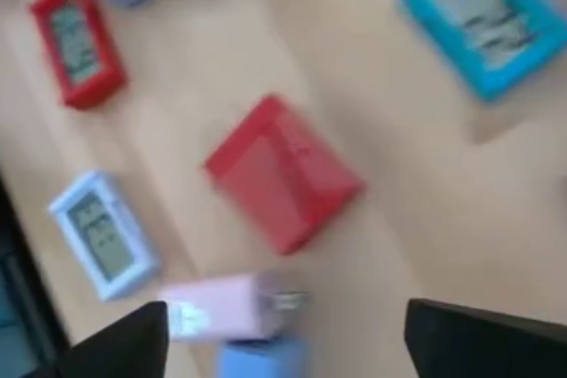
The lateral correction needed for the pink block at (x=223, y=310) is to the left.
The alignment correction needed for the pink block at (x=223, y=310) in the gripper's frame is 0.021 metres to the left and 0.039 metres down.
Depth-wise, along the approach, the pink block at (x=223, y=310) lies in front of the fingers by 0.076 metres.
